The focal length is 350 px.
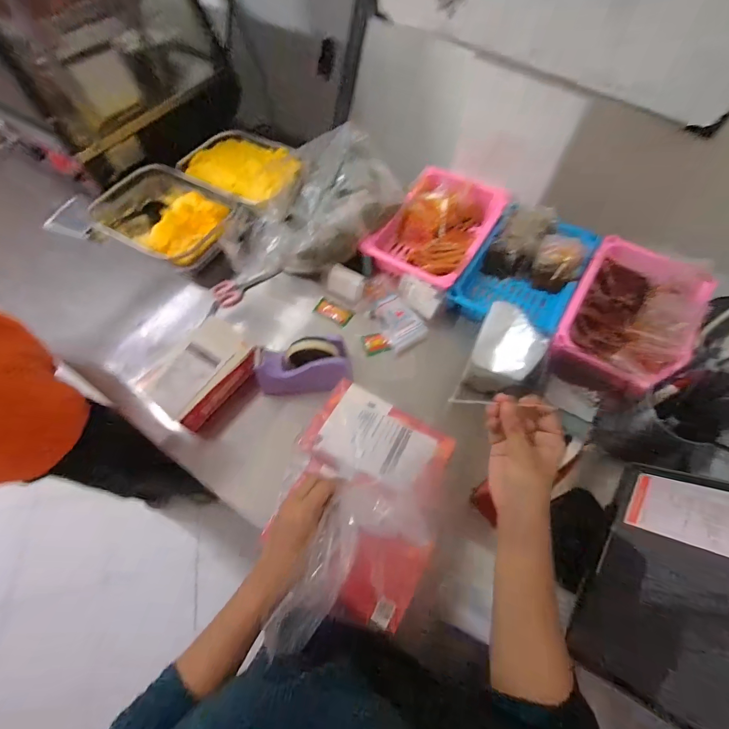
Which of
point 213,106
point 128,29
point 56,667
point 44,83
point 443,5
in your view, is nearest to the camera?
point 443,5

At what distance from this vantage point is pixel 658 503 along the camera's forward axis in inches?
16.98

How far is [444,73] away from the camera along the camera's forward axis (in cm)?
66.6

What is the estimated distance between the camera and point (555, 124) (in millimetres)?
625

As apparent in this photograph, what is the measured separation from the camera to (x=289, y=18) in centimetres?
96.0

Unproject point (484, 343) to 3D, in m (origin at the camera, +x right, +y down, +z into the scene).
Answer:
(0.198, -0.035, 0.579)

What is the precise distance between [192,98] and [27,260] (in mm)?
580

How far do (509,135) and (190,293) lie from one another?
70.7 centimetres

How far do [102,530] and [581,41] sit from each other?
2.315 m

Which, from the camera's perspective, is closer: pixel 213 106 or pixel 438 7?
pixel 438 7

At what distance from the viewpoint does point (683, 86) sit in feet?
1.697

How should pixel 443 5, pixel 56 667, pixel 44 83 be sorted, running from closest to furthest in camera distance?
pixel 443 5 → pixel 44 83 → pixel 56 667

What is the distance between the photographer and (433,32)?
0.619 meters

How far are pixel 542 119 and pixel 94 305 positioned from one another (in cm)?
97.1

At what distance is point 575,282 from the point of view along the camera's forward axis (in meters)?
0.686

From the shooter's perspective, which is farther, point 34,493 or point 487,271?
point 34,493

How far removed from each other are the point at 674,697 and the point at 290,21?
1494 millimetres

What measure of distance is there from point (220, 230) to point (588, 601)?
831 mm

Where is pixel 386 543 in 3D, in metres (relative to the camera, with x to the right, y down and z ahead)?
(0.024, 0.195, 0.382)

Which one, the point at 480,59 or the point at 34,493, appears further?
the point at 34,493

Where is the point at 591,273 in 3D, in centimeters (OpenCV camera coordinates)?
(43.4, -17.4, 66.8)

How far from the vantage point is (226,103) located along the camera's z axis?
100.8 centimetres

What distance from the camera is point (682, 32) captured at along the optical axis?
48.9 cm
